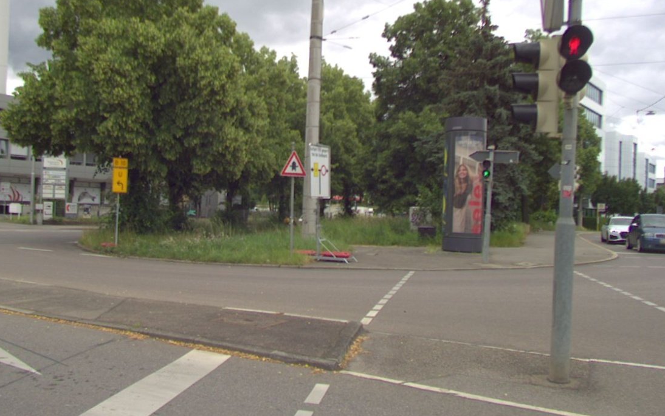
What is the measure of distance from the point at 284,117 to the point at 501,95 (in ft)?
59.8

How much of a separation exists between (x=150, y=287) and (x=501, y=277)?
8.85 meters

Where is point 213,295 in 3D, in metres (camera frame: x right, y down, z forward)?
(-2.20, 1.58, 11.05)

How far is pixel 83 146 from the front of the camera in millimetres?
23077

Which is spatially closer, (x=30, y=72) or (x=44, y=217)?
(x=30, y=72)

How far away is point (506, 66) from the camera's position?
99.0ft

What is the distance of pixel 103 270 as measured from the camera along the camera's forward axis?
613 inches

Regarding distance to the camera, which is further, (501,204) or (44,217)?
(44,217)

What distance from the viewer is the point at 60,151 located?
27310 mm

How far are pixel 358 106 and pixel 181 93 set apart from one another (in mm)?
33955

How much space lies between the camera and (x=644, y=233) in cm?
2525

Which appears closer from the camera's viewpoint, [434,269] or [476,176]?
[434,269]

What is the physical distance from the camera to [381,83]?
41.4m

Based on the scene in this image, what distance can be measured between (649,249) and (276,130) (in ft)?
79.6

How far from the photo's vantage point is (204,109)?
74.8 ft

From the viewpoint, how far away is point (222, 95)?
74.2ft

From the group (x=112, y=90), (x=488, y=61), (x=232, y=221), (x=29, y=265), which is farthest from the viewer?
(x=232, y=221)

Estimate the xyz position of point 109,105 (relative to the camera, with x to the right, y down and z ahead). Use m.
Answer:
(-8.39, -3.75, 21.86)

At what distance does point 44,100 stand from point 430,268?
660 inches

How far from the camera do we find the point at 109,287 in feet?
38.3

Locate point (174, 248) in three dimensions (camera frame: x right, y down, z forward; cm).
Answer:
(-545, 136, 2040)

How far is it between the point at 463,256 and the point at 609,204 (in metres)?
69.3

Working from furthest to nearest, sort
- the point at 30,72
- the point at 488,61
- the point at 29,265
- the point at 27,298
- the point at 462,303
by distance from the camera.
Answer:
the point at 488,61 → the point at 30,72 → the point at 29,265 → the point at 462,303 → the point at 27,298
